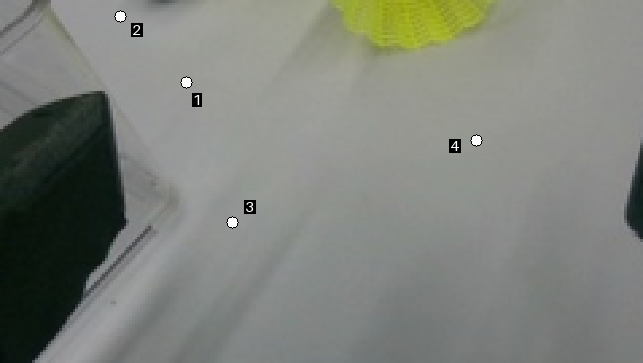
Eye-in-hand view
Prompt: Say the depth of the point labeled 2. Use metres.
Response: 0.248

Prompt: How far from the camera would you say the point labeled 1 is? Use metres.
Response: 0.211

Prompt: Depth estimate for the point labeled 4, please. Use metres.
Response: 0.167

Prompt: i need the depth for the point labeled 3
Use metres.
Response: 0.168

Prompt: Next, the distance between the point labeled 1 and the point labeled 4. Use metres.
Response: 0.112

